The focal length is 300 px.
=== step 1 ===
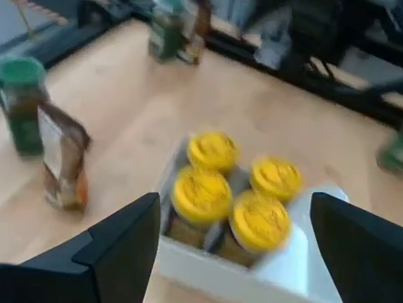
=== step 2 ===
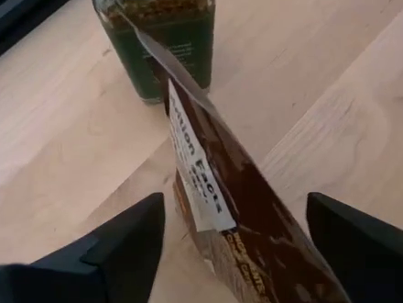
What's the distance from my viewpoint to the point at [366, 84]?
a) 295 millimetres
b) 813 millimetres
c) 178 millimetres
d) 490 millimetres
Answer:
c
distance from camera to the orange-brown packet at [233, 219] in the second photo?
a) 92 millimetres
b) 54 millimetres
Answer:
b
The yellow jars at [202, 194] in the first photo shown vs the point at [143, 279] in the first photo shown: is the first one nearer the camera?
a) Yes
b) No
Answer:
b
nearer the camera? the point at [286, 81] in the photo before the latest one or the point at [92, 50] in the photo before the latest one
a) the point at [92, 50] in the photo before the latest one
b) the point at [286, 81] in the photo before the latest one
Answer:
a
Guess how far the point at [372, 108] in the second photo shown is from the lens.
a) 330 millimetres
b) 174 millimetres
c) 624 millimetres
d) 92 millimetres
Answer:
b
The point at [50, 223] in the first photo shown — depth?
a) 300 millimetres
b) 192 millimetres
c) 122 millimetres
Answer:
a
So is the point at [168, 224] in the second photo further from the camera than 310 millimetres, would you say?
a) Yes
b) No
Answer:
b
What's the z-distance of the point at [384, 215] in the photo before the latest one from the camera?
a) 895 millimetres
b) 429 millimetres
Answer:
b
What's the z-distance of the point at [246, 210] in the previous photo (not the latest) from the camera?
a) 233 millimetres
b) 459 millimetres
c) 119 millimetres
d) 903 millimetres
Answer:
a
